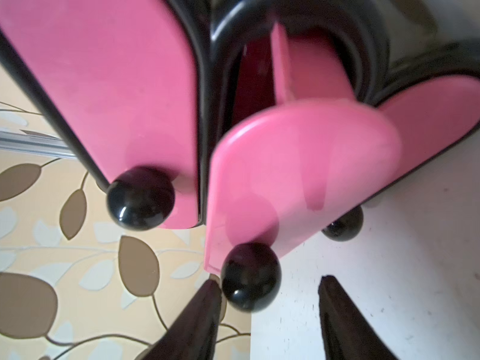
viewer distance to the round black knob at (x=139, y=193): 9.0cm
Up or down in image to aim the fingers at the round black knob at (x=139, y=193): up
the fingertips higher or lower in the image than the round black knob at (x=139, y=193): lower
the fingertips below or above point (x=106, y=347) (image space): above
